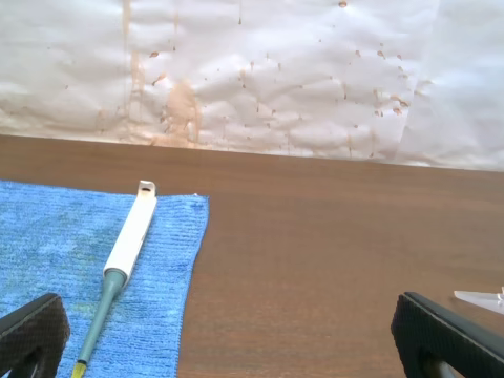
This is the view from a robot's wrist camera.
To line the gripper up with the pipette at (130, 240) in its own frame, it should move 4.4 in to the left and 5.3 in down.
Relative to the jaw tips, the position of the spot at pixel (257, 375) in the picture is lower.
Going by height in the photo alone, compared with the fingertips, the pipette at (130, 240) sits higher.
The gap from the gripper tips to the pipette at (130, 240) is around 11.0 in.
